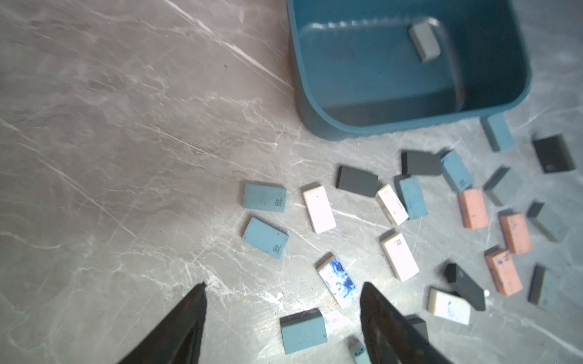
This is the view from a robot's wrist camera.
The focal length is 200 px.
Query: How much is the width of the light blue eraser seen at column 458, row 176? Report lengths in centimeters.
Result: Maybe 2.8 cm.
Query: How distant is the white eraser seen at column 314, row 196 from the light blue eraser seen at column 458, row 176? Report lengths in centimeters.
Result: Looks like 18.1 cm.
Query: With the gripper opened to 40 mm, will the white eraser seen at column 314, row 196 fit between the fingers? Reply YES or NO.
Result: YES.
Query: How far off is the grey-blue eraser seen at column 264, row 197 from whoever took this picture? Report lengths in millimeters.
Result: Looks like 215 mm.
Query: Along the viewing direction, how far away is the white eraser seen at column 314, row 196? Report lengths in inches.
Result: Around 8.7 in.
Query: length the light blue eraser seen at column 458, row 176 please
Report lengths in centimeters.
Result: I make the light blue eraser seen at column 458, row 176 about 4.6 cm.
